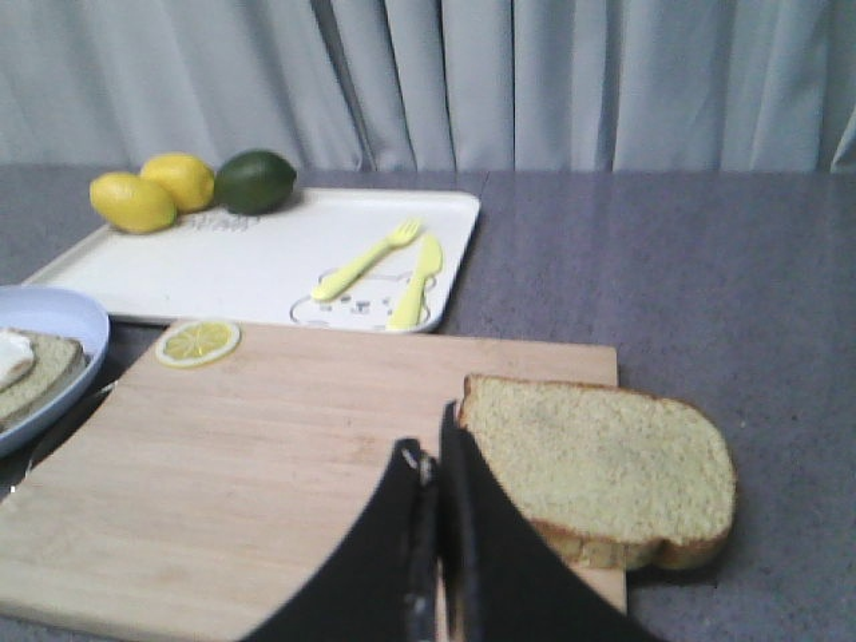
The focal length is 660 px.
Does the cutting board at (x=216, y=480) appear somewhere other than right of the photo's centre?
=> Yes
Sliding the camera sideways to centre the whole lemon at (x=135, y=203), which way should it move, right or left?
=> Left
If air were blown at the cutting board at (x=216, y=480) from the photo's middle outward, which way would the cutting board at (x=216, y=480) be pushed, right or left?
=> Left
